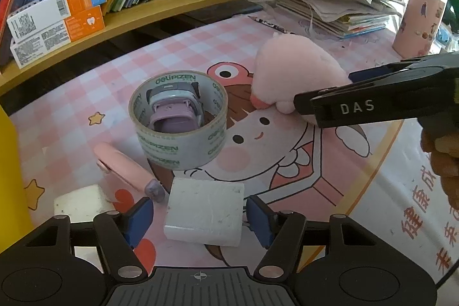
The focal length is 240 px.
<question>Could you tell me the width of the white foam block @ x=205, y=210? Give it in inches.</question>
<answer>1.9 inches</answer>
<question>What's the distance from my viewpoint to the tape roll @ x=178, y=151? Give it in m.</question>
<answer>0.183 meters</answer>
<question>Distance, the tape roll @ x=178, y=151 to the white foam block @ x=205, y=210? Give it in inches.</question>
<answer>2.1 inches</answer>
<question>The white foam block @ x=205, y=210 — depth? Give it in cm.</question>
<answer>15.3 centimeters</answer>
